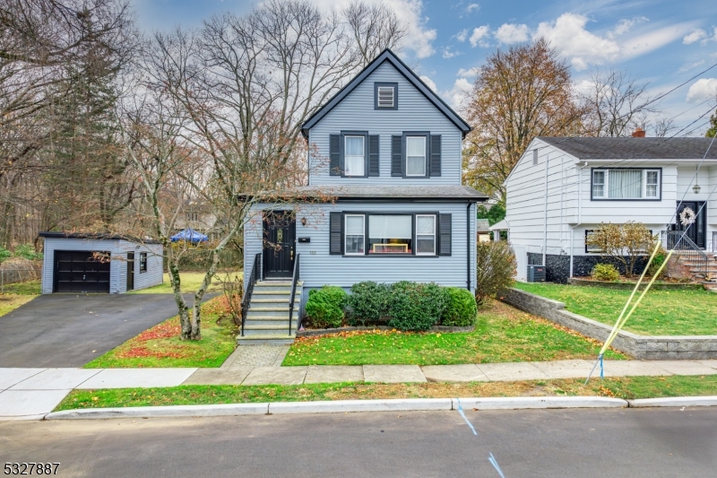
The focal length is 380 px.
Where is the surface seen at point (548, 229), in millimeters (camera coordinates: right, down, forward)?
(9829, -511, 19469)

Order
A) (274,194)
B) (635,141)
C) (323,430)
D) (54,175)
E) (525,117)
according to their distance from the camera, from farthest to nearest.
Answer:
(525,117)
(635,141)
(54,175)
(274,194)
(323,430)

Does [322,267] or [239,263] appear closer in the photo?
[322,267]

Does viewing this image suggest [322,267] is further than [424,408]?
Yes

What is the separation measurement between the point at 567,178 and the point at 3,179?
95.5 ft

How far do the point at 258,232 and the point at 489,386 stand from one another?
8.79m

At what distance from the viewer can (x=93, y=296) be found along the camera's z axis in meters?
17.9

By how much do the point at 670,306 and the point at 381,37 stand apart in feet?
79.3

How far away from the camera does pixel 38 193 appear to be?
18906mm

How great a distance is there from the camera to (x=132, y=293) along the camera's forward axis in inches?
749

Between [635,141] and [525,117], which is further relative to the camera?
[525,117]

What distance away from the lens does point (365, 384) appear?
7016 millimetres

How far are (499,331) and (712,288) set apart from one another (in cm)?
1081

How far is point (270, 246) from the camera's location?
12750mm

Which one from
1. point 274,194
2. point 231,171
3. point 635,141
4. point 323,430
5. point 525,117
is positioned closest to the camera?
point 323,430

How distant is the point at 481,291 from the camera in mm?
13891

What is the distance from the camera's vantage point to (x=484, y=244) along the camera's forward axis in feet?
47.6

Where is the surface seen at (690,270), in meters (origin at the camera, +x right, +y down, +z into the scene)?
(14.14, 1.34, 15.99)

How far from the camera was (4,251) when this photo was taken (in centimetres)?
1614

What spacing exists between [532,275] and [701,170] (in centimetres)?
948

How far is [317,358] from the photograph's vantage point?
8.71 metres

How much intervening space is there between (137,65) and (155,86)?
140cm

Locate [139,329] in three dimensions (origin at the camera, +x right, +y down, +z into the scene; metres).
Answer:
(-6.84, 2.83, 11.72)
